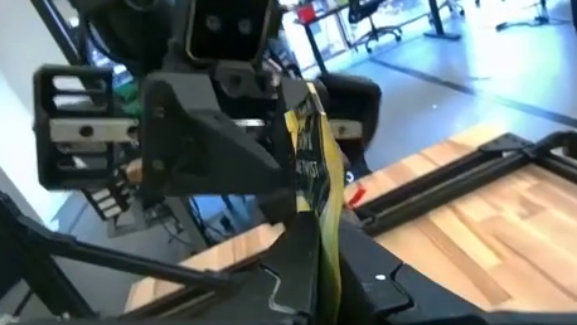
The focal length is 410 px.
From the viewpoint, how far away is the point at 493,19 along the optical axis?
4.22m

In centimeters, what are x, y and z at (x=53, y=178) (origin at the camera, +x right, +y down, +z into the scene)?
(-11.0, 0.7, 19.0)

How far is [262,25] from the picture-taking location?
22.7 centimetres

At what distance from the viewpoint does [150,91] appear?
0.18 meters

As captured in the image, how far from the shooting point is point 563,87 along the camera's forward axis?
2.50 meters

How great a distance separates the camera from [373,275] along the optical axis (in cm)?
7.2

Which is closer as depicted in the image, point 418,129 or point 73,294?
point 73,294

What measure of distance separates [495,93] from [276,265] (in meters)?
3.10

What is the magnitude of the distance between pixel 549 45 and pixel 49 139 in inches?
147.89

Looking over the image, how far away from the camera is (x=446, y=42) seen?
4.33m

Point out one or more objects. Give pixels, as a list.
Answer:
- yellow-and-green tea sachet (314,166)

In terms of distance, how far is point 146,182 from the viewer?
18.4 cm

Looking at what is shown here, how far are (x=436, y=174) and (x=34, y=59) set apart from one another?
4.42 metres

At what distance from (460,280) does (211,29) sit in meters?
0.43

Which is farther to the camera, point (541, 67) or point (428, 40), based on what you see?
point (428, 40)

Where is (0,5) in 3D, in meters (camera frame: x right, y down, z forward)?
(-2.712, -1.478, 3.816)

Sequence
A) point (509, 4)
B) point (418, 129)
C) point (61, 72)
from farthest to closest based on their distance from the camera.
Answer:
point (509, 4)
point (418, 129)
point (61, 72)

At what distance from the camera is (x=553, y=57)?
2.94 metres
